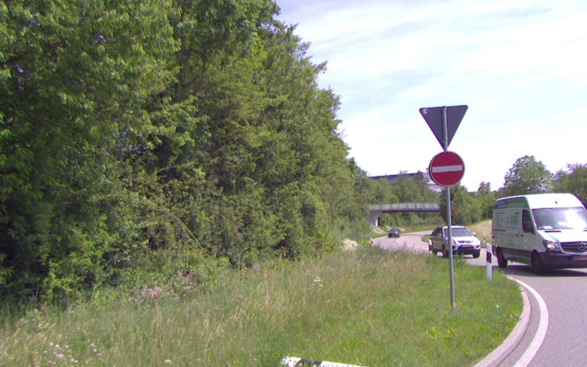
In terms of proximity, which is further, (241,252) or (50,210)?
(241,252)

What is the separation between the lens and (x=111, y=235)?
40.1ft

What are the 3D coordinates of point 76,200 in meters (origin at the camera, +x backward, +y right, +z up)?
(-11.57, -4.64, -0.34)

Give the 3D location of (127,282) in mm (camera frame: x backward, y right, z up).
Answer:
(-12461, -3845, -2186)

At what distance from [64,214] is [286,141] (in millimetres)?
14813

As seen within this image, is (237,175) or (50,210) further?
(237,175)

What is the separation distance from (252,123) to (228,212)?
4715 mm

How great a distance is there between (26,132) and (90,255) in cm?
257

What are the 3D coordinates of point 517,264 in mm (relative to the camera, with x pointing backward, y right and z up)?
(-21898, 8668, -3058)

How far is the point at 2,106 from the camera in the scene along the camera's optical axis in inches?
387

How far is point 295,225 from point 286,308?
15931 millimetres

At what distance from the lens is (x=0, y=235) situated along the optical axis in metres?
9.74

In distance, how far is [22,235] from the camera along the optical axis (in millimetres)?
9616

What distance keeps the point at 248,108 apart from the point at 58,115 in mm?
10028

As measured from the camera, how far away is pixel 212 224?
1765 centimetres

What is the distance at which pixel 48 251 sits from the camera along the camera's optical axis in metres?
9.99

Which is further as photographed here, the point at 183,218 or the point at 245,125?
the point at 245,125

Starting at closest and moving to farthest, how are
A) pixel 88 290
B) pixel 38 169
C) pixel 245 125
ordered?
1. pixel 38 169
2. pixel 88 290
3. pixel 245 125

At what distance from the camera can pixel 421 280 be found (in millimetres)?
12930

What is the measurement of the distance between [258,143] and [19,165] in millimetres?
10596

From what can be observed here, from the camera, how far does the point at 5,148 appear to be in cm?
983

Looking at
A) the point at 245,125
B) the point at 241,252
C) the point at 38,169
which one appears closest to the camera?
the point at 38,169

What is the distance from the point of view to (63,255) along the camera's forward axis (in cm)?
1022
